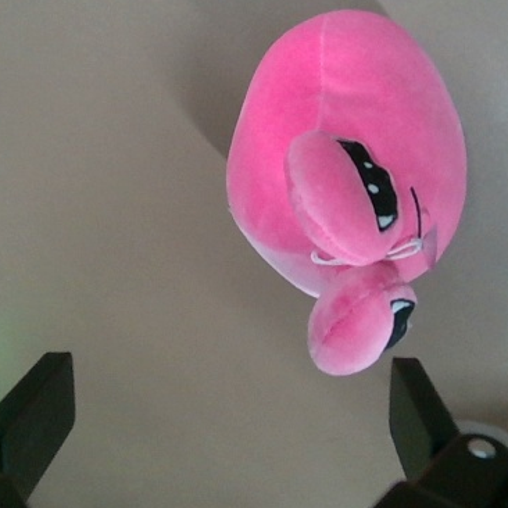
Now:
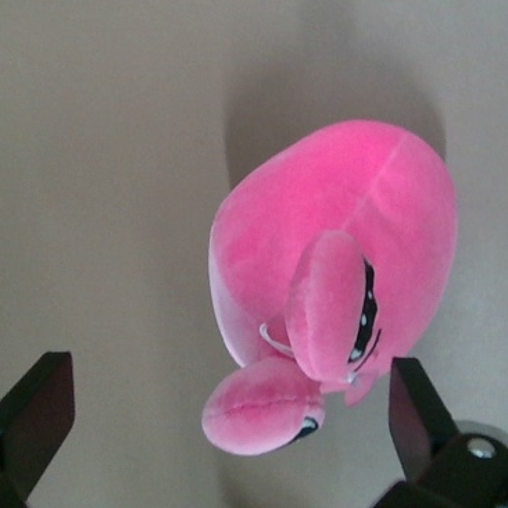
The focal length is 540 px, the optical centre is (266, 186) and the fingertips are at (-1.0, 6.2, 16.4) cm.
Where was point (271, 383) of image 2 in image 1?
[342, 294]
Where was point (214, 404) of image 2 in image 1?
[311, 342]
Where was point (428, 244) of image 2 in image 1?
[404, 89]
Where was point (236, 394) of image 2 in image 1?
[321, 322]
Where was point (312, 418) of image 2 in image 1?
[400, 299]
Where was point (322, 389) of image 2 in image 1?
[399, 270]
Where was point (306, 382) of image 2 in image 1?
[372, 273]
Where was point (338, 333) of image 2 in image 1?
[348, 213]
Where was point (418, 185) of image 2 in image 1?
[362, 48]
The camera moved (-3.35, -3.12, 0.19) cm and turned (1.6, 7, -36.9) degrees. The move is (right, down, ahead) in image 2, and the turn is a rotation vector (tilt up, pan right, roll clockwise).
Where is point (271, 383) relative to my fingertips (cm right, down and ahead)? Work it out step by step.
In image 1: (342, 294)
Lens distortion: small
With the camera's turn undone = (342, 294) rotated by (-1.6, -7, 36.9) degrees = (195, 312)
Shift in x = 195 - 271 = -76 px
Pixels from centre = 195 - 266 = -71 px
Depth = (focal length * move right - pixels from centre * move ahead) / shift = (540 * (-3.35) - (-71) * 0.19) / (-76) = (-1809 - (-13.49)) / (-76) = -1795.51 / (-76) = 23.6 cm
Right of the camera = (x - centre x) * depth / focal length = (271 - 266) * 23.6 / 540 = 0.2 cm
Down from the camera = (y - centre y) * depth / focal length = (383 - 186) * 23.6 / 540 = 8.6 cm
From the fingertips = (right, down, depth) - fingertips = (0.2, 8.6, 23.6) - (-1.0, 6.2, 16.4) = (1.2, 2.4, 7.2) cm
If I closed now, would that point be between the fingertips? no
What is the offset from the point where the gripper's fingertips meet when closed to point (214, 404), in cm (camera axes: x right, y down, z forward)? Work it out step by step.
In image 1: (311, 342)
Lens distortion: small
With the camera's turn undone = (311, 342) rotated by (-1.6, -7, 36.9) degrees = (140, 334)
Shift in x = 140 - 214 = -74 px
Pixels from centre = 140 - 266 = -126 px
Depth = (focal length * move right - pixels from centre * move ahead) / shift = (540 * (-3.35) - (-126) * 0.19) / (-74) = (-1809 - (-23.94)) / (-74) = -1785.06 / (-74) = 24.1 cm
Right of the camera = (x - centre x) * depth / focal length = (214 - 266) * 24.1 / 540 = -2.3 cm
Down from the camera = (y - centre y) * depth / focal length = (404 - 186) * 24.1 / 540 = 9.7 cm
From the fingertips = (right, down, depth) - fingertips = (-2.3, 9.7, 24.1) - (-1.0, 6.2, 16.4) = (-1.3, 3.5, 7.7) cm
If I closed now, would that point be between the fingertips? no
